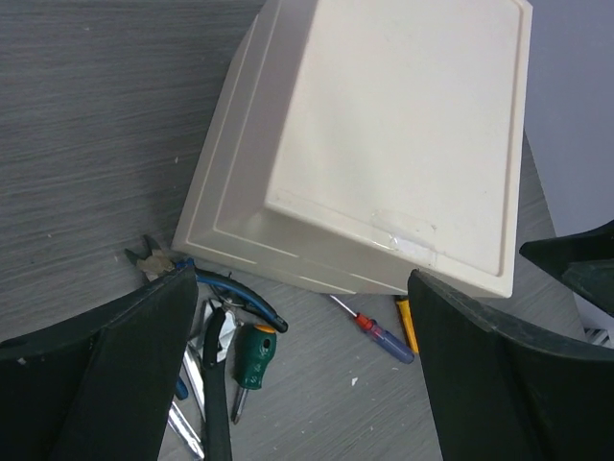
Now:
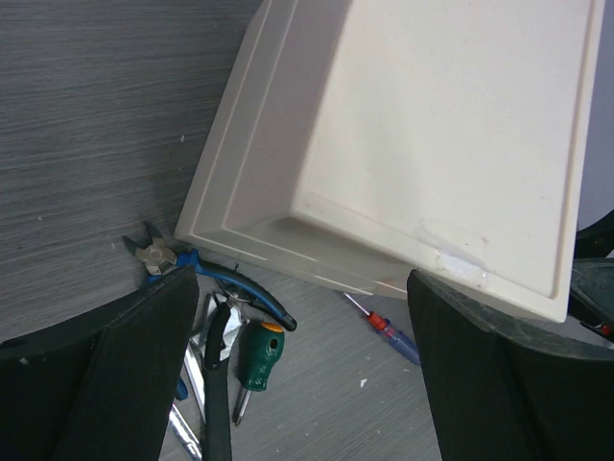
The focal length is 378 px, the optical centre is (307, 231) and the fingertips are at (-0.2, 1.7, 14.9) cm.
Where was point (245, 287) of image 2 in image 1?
[238, 292]
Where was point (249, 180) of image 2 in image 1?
[233, 186]
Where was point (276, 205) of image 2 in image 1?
[254, 201]
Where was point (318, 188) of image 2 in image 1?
[286, 184]
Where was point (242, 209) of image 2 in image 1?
[228, 211]
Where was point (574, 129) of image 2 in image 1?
[509, 133]
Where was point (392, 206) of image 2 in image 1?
[348, 199]
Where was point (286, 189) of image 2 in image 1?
[261, 187]
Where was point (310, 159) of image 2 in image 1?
[279, 158]
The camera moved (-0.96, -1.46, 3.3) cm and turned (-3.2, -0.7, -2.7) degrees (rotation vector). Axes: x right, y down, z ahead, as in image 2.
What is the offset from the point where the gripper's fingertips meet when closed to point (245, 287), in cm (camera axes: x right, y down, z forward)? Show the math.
In image 1: (238, 292)
Lens distortion: small
Without the rotation = (238, 292) rotated by (3.2, 0.7, 2.7) degrees = (241, 267)
Shift in y = 267 − 287 = -20 px
Pixels from centre = 267 − 231 = 36 px
Depth = (focal length × move down − pixels from centre × move ahead) / shift = (378 × (-1.46) − 36 × 3.3) / (-20) = (-551.88 − 118.8) / (-20) = -670.68 / (-20) = 33.5 cm
Right of the camera = (x − centre x) × depth / focal length = (245 − 307) × 33.5 / 378 = -5.5 cm
Down from the camera = (y − centre y) × depth / focal length = (287 − 231) × 33.5 / 378 = 5.0 cm
Offset = (right, down, depth) − fingertips = (-5.5, 5.0, 33.5) − (-0.2, 1.7, 14.9) = (-5.3, 3.3, 18.6) cm
Between the fingers? no
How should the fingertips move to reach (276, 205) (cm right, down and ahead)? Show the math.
In image 1: (254, 201)
Lens distortion: small
Without the rotation = (254, 201) rotated by (3.2, 0.7, 2.7) degrees = (260, 177)
Shift in y = 177 − 205 = -28 px
Pixels from centre = 177 − 231 = -54 px
Depth = (focal length × move down − pixels from centre × move ahead) / shift = (378 × (-1.46) − (-54) × 3.3) / (-28) = (-551.88 − (-178.2)) / (-28) = -373.68 / (-28) = 13.3 cm
Right of the camera = (x − centre x) × depth / focal length = (276 − 307) × 13.3 / 378 = -1.1 cm
Down from the camera = (y − centre y) × depth / focal length = (205 − 231) × 13.3 / 378 = -0.9 cm
Offset = (right, down, depth) − fingertips = (-1.1, -0.9, 13.3) − (-0.2, 1.7, 14.9) = (-0.9, -2.6, -1.6) cm
Between the fingers? no
